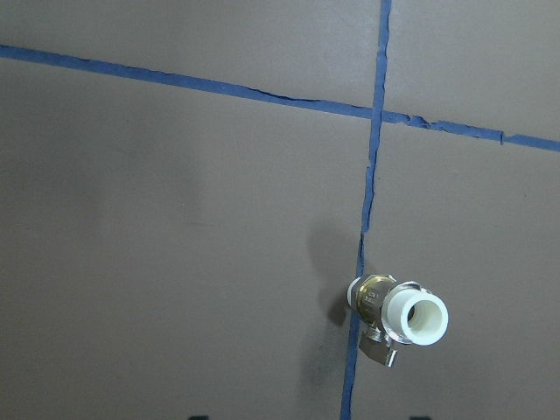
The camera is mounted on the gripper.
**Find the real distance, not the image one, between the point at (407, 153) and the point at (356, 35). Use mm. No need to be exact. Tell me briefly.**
Straight-line distance, the point at (407, 153) to the point at (356, 35): 114 millimeters.

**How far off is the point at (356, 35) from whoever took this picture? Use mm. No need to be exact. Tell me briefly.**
The z-distance from the camera to the point at (356, 35) is 360 millimeters.

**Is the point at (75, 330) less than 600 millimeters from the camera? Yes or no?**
yes

